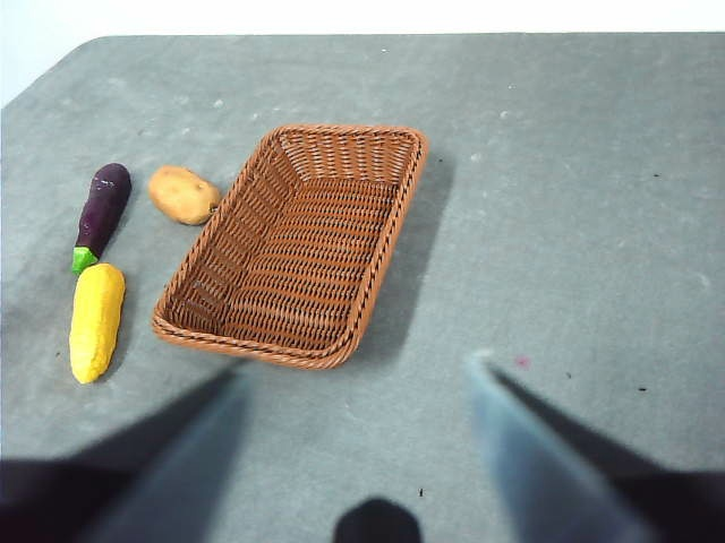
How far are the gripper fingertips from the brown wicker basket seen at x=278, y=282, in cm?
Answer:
Around 38.5 centimeters, I'd say.
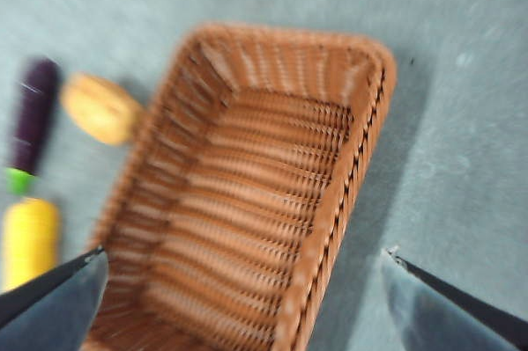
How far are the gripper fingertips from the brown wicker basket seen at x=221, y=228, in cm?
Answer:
Around 21.8 centimeters, I'd say.
